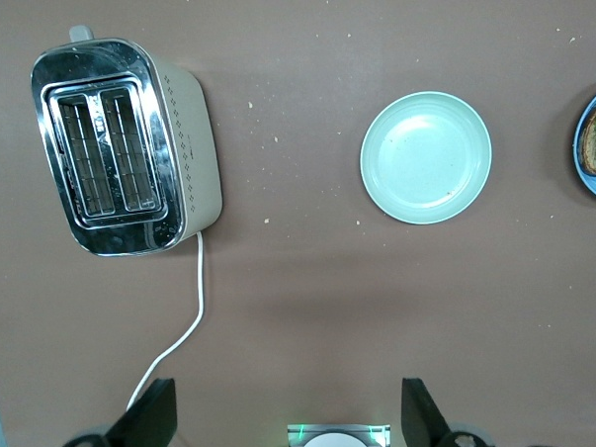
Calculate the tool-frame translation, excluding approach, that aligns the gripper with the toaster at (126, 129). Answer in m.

0.218 left; 0.172 up

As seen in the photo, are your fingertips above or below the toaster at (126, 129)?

below

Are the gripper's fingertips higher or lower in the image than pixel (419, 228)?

lower

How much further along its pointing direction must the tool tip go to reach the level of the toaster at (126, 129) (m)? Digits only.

0.312

